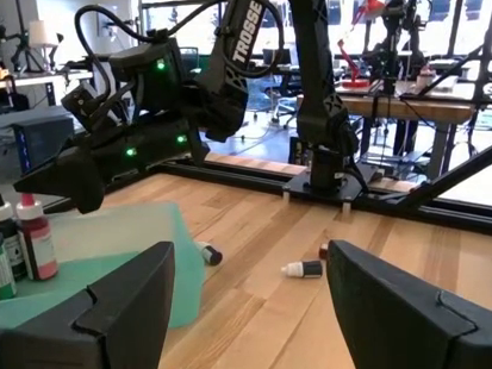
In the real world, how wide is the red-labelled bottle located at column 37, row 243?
approx. 1.3 inches
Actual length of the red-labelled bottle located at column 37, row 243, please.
approx. 4.1 inches
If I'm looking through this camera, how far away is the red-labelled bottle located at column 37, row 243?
approx. 17.6 inches
